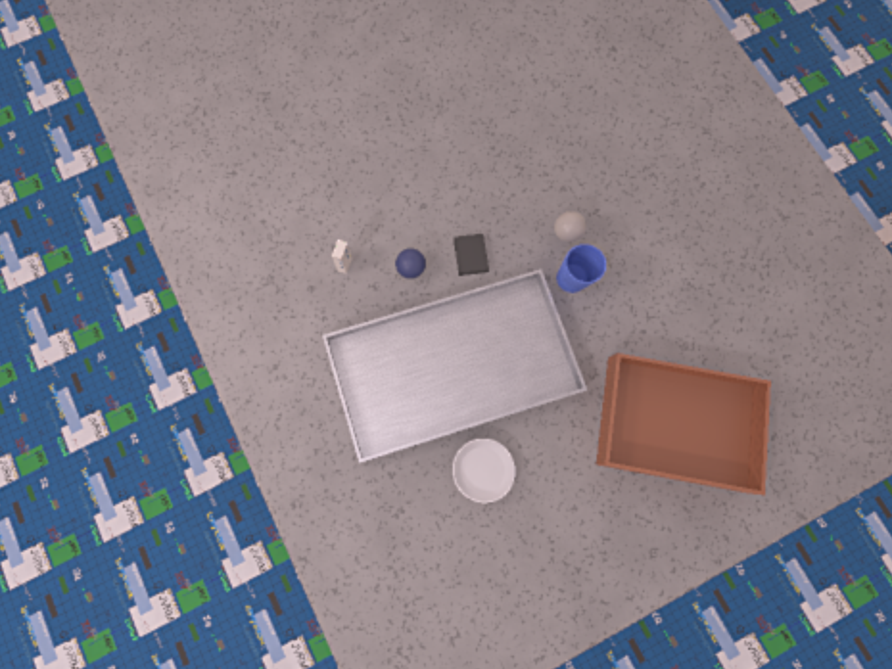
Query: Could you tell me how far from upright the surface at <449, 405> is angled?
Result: 90°
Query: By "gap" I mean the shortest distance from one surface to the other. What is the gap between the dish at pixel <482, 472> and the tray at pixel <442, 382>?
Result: 1.6 centimeters
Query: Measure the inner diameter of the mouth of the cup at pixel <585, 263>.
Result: 4.7 centimeters
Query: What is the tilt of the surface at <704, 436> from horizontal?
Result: 0°
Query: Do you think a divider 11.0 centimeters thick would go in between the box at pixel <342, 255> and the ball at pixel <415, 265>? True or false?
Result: false
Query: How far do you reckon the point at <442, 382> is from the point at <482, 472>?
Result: 12.1 centimeters
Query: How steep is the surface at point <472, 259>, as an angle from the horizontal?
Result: 0°
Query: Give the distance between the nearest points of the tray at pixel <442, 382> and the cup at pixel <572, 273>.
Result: 2.0 centimeters
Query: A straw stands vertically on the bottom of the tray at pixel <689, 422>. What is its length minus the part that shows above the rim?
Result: 2.8 centimeters
